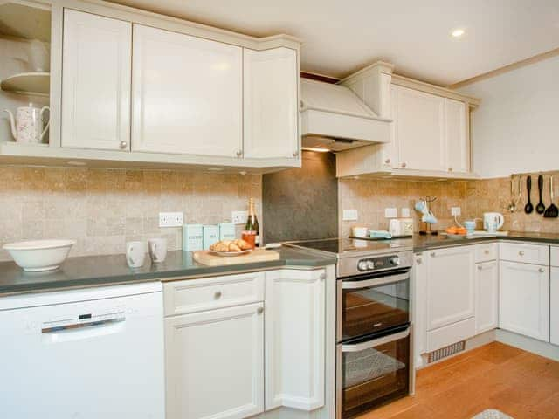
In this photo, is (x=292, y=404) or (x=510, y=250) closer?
(x=292, y=404)

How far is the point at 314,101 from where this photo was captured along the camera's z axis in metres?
2.16

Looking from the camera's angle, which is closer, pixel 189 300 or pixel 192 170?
pixel 189 300

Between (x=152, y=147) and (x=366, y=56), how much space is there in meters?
1.68

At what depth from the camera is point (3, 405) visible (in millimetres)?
1159

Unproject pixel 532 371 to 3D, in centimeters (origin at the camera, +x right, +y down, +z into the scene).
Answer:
(182, 116, 229)

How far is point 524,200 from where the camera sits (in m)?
2.94

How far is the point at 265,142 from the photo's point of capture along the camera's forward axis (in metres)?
1.95

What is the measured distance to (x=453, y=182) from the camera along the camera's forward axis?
343 cm

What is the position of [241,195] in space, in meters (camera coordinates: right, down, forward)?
(-0.27, -0.10, 2.25)

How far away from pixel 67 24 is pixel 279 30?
114 cm

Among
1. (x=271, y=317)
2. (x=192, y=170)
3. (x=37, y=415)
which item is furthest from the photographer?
(x=192, y=170)

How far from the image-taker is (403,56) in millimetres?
2381

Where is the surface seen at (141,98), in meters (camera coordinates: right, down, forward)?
(-0.72, -0.58, 1.65)

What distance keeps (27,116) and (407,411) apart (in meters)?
2.56

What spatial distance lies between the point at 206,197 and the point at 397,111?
1651 mm

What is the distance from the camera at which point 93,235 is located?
6.01ft

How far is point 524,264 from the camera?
100 inches

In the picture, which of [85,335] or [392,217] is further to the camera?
[392,217]

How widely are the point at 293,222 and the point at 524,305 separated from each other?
6.52 ft

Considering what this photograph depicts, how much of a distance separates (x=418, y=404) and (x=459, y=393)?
1.08 feet

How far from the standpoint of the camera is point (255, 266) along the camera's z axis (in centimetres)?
163

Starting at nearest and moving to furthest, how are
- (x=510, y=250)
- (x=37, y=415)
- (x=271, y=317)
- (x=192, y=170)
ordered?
(x=37, y=415)
(x=271, y=317)
(x=192, y=170)
(x=510, y=250)
